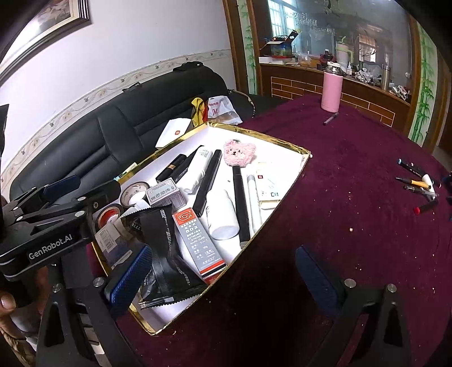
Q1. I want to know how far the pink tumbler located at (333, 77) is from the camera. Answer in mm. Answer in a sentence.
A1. The camera sees the pink tumbler located at (333, 77) at a depth of 370 mm.

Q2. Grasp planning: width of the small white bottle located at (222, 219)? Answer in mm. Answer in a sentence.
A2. A gripper closing on the small white bottle located at (222, 219) needs an opening of about 33 mm.

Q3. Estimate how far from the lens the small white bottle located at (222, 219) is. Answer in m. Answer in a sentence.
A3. The depth of the small white bottle located at (222, 219) is 0.193 m.

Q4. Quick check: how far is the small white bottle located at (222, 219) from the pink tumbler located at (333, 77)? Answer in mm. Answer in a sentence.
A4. The pink tumbler located at (333, 77) lies at a distance from the small white bottle located at (222, 219) of about 561 mm.

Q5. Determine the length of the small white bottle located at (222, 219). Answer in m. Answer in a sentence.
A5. The real-world length of the small white bottle located at (222, 219) comes to approximately 0.065 m.

